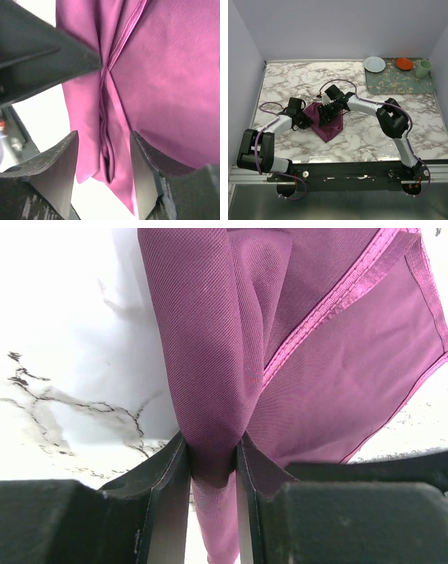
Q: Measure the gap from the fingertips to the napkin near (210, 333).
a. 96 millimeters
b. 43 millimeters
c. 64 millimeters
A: c
